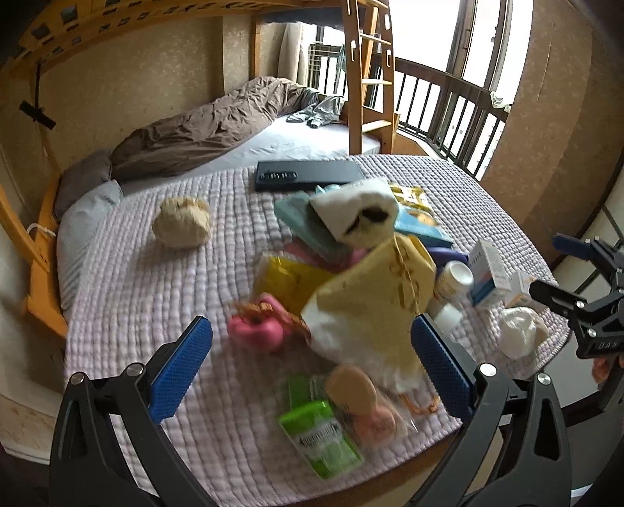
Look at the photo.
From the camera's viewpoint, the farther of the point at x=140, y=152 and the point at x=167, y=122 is the point at x=167, y=122.
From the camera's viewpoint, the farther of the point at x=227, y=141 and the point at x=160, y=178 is the point at x=227, y=141.
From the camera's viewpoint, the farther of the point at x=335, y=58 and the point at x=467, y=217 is the point at x=335, y=58.
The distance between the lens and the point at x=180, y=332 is 0.18m.
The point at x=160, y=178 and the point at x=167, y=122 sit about 0.65m from each other.
